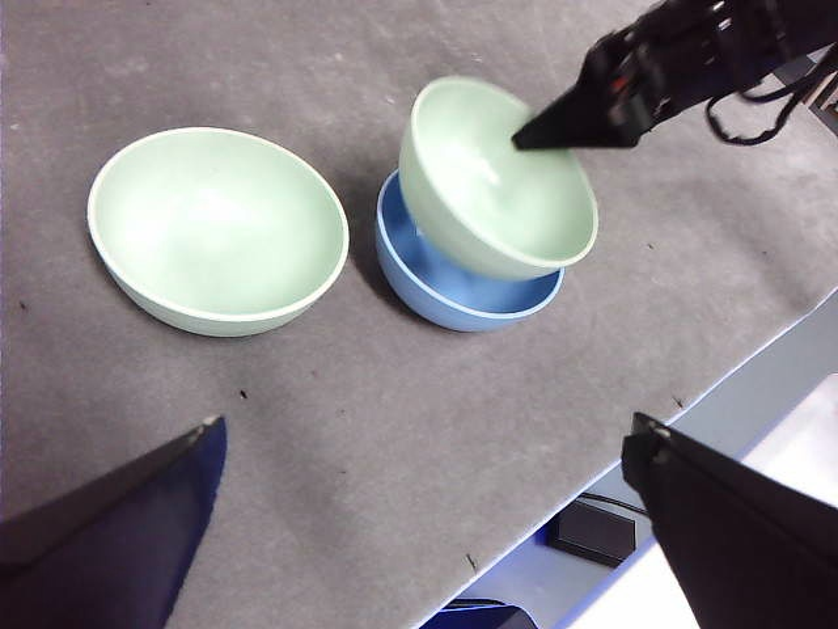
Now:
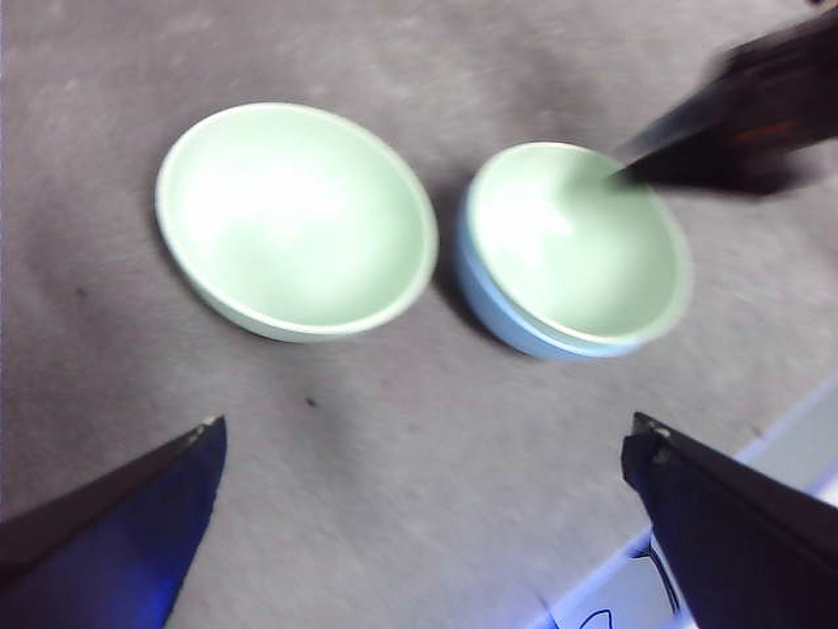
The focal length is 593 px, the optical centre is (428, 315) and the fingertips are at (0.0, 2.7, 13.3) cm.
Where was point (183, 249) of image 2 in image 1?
[116, 261]
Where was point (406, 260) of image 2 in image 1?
[326, 254]
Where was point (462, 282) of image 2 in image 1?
[380, 262]
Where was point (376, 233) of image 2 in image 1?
[296, 235]
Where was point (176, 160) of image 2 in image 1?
[104, 183]
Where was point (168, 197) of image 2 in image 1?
[98, 216]
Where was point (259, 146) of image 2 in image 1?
[185, 166]
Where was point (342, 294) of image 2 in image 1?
[269, 287]
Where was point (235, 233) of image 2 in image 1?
[167, 247]
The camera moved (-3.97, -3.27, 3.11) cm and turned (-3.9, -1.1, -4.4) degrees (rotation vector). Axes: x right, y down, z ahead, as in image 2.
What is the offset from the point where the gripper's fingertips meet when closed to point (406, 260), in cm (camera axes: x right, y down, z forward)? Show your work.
Match in image 1: (326, 254)
Lens distortion: small
Corrected for the turn = (326, 254) rotated by (3.9, 1.1, 4.4) degrees = (343, 206)
Disparity in x = 343 − 406 = -63 px
Pixels from centre = 343 − 428 = -85 px
Depth = (focal length × move right − pixels from centre × move ahead) ÷ disparity = (593 × (-3.97) − (-85) × 3.11) ÷ (-63) = (-2354.21 − (-264.35)) ÷ (-63) = -2089.86 ÷ (-63) = 33.2 cm
Right of the camera = (x − centre x) × depth ÷ focal length = (406 − 428) × 33.2 ÷ 593 = -1.2 cm
Down from the camera = (y − centre y) × depth ÷ focal length = (260 − 315) × 33.2 ÷ 593 = -3.1 cm
Offset = (right, down, depth) − fingertips = (-1.2, -3.1, 33.2) − (0.0, 2.7, 13.3) = (-1.2, -5.8, 19.9) cm
Between the fingers? no
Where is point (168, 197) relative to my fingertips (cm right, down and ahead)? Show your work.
Match in image 1: (98, 216)
Lens distortion: small
Corrected for the turn = (98, 216) rotated by (3.9, 1.1, 4.4) degrees = (118, 150)
Disparity in x = 118 − 168 = -50 px
Pixels from centre = 118 − 428 = -310 px
Depth = (focal length × move right − pixels from centre × move ahead) ÷ disparity = (593 × (-3.97) − (-310) × 3.11) ÷ (-50) = (-2354.21 − (-964.1)) ÷ (-50) = -1390.11 ÷ (-50) = 27.8 cm
Right of the camera = (x − centre x) × depth ÷ focal length = (168 − 428) × 27.8 ÷ 593 = -12.2 cm
Down from the camera = (y − centre y) × depth ÷ focal length = (197 − 315) × 27.8 ÷ 593 = -5.5 cm
Offset = (right, down, depth) − fingertips = (-12.2, -5.5, 27.8) − (0.0, 2.7, 13.3) = (-12.2, -8.2, 14.5) cm
Between the fingers? no
